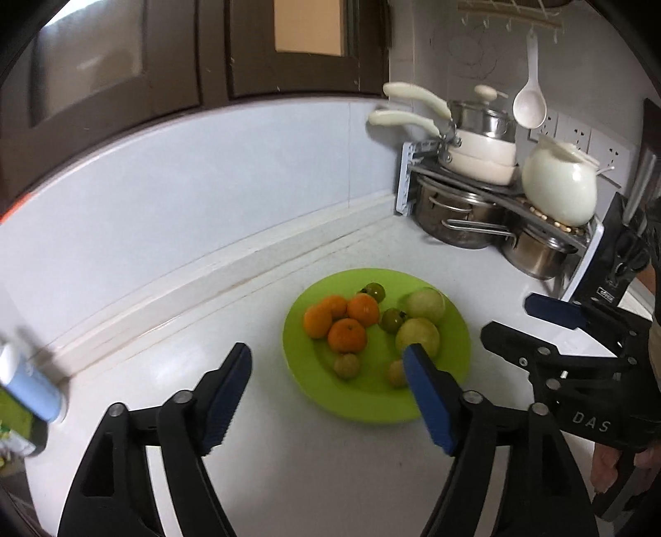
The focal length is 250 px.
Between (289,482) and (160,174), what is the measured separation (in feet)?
1.146

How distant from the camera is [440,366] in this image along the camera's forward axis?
0.250 meters

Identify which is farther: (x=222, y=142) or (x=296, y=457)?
(x=222, y=142)

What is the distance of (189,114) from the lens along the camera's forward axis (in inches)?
9.98

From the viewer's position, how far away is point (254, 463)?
18.4 cm

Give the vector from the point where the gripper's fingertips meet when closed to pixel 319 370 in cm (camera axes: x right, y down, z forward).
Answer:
(-0.9, 5.9, 12.1)

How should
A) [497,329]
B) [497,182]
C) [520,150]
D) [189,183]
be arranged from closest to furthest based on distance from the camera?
[497,329]
[189,183]
[497,182]
[520,150]

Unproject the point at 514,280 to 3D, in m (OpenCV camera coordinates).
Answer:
(0.342, 0.000, 0.373)

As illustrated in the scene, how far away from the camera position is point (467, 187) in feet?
1.226

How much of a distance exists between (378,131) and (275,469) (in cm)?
52.6

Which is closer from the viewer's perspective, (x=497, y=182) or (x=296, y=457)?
(x=296, y=457)

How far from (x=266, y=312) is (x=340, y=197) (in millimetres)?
247

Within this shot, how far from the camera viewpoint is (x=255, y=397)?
0.788 ft

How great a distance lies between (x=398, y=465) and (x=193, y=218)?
36.4 cm

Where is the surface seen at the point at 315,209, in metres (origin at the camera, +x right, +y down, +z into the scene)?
(-0.021, -0.120, 0.423)

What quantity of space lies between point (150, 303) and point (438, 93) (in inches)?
26.45

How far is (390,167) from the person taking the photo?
0.484m

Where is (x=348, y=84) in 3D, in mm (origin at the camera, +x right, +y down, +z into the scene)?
(40, -378, 384)

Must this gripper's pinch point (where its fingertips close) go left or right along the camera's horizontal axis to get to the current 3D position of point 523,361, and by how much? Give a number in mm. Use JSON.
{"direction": "right", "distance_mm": 105}

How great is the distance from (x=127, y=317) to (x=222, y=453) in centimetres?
22.4

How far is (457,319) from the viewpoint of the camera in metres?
0.290

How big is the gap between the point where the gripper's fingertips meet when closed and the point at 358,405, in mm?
125

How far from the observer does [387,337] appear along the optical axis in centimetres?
29.2

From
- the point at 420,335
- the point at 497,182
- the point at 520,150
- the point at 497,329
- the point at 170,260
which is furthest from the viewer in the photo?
the point at 520,150

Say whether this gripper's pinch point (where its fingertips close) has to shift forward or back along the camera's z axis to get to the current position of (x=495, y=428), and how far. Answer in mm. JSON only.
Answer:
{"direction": "back", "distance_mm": 77}

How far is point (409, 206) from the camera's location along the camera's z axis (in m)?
0.530

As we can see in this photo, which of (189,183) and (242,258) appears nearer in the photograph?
(189,183)
